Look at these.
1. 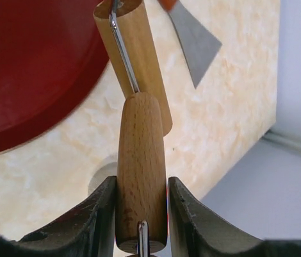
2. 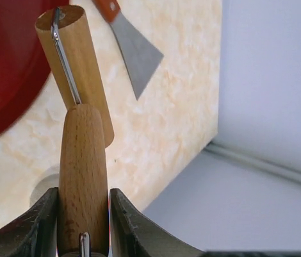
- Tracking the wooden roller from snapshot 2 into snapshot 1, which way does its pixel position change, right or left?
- right
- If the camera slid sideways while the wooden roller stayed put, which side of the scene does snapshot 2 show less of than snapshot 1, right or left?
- left
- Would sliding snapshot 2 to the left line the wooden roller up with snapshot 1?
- no
